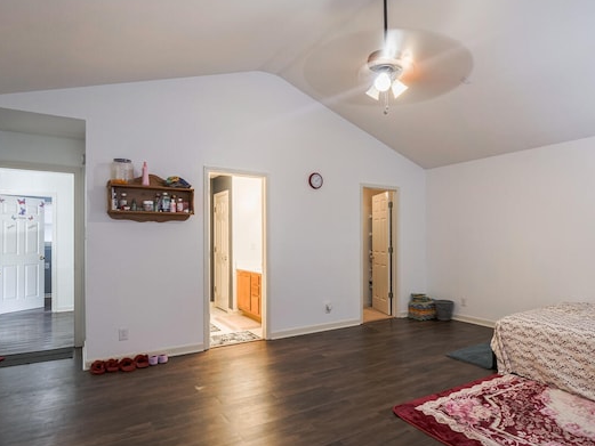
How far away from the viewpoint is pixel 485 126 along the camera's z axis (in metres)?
4.57

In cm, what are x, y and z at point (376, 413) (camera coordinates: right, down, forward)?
(58, 141, 265)

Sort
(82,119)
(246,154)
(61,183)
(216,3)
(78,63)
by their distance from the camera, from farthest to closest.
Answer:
(61,183), (246,154), (82,119), (78,63), (216,3)

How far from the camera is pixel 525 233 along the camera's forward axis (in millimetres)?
4827

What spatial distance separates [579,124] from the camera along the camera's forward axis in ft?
13.2

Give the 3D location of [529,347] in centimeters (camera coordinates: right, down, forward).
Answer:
(208, 112, 316)

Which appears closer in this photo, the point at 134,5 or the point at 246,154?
the point at 134,5

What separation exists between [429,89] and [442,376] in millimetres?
3083

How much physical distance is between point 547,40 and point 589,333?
2484 mm

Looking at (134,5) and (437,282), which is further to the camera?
(437,282)

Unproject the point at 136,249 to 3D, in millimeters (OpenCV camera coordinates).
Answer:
(-1688, 286, 4055)

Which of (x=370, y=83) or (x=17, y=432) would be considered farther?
(x=370, y=83)

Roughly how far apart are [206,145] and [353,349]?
2.94 meters

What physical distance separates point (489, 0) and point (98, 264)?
423 cm

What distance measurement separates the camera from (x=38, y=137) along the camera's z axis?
446 centimetres

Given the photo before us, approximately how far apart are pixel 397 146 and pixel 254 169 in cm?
242

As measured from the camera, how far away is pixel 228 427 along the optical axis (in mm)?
2531

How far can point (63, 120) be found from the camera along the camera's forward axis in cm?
393

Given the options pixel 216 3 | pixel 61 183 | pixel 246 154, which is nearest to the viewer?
pixel 216 3

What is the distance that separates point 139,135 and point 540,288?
518cm

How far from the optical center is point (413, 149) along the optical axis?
5.75 m

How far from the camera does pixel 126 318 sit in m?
3.97

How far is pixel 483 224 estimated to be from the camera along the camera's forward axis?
5368 mm
